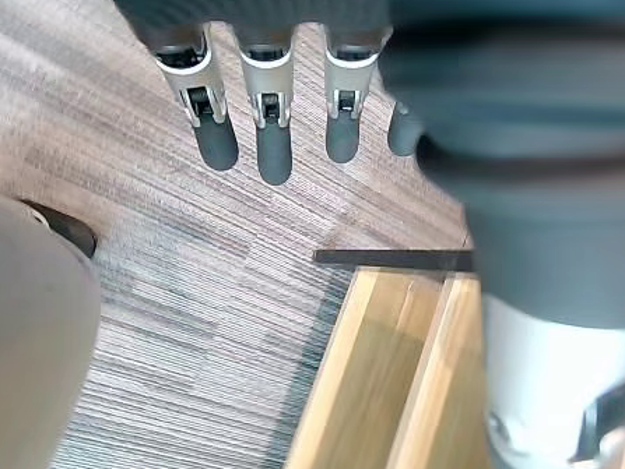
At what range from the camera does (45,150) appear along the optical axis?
48.0cm

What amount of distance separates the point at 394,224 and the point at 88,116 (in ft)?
1.572

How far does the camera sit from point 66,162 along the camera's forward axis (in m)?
0.490

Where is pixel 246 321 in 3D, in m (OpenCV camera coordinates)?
(-0.094, 0.124, 0.595)

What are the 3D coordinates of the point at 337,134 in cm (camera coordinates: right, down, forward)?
(1.1, -4.3, 18.1)

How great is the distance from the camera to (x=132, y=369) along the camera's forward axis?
52.5cm

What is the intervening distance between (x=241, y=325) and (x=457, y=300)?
1.008ft

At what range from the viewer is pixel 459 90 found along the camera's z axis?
2.14 inches

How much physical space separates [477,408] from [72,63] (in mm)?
576

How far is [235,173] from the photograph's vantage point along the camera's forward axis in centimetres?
58.9

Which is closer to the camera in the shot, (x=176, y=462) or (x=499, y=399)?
(x=499, y=399)

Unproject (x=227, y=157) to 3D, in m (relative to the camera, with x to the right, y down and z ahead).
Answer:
(-0.036, -0.033, 0.176)

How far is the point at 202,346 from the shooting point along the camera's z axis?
0.565 metres

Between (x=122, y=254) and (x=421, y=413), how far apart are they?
15.27 inches

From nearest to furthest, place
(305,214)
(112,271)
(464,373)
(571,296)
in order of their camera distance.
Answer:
1. (571,296)
2. (464,373)
3. (112,271)
4. (305,214)

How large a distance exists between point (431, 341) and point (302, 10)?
1.265 feet

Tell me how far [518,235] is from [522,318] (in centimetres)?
1.6

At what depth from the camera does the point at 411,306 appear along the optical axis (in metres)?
0.585

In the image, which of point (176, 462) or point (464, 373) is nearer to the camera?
point (464, 373)

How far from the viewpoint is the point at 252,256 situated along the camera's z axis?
0.600m

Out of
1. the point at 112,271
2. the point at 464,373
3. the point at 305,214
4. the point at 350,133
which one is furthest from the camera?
the point at 305,214

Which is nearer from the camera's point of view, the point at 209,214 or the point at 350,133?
the point at 350,133

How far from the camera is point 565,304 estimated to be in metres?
0.063
